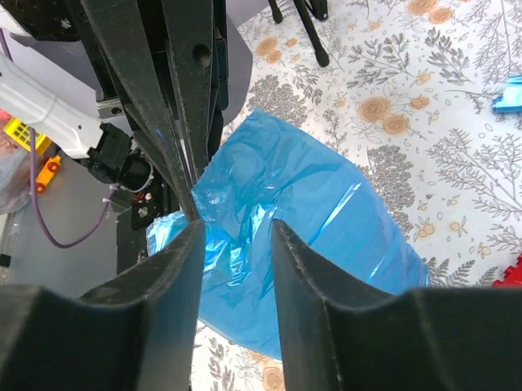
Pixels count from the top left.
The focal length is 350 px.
Q: Which lateral direction should the end effector move to get clear of the bag @ (271, 172)?
A: left
Q: Which lateral direction decreases the gripper's distance from the small blue scrap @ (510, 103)?
A: right
Q: Relative to the bag @ (271, 172), is the small blue scrap farther from or closer to the camera?
A: farther
Q: To drag the bag @ (271, 172) across to the small blue scrap, does it go up or down in the image?
A: up
